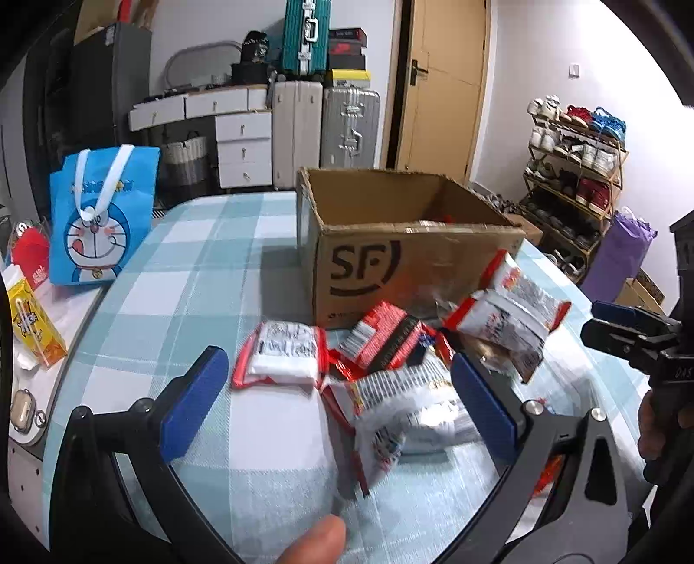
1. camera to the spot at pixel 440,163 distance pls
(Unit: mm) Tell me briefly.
In camera coordinates, the spot at pixel 440,163 has a depth of 2590 mm.
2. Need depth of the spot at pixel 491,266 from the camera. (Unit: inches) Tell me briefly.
Along the camera's viewing axis, the spot at pixel 491,266 is 10.5 in out.
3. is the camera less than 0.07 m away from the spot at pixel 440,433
no
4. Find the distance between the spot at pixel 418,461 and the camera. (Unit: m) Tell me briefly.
The distance from the camera to the spot at pixel 418,461 is 0.183 m.
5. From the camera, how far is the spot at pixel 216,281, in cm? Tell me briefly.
From the viewpoint of this photo, the spot at pixel 216,281 is 36.4 cm away.
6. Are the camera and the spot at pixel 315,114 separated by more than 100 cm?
yes
